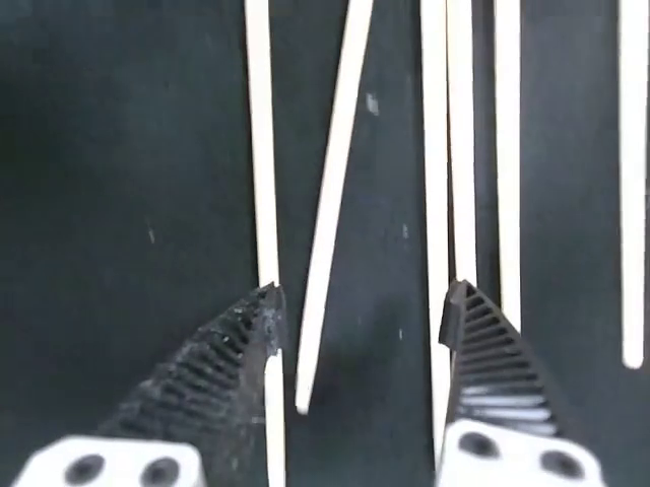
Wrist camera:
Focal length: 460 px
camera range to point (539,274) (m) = 0.15
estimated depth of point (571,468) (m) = 0.07
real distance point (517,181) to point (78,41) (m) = 0.13
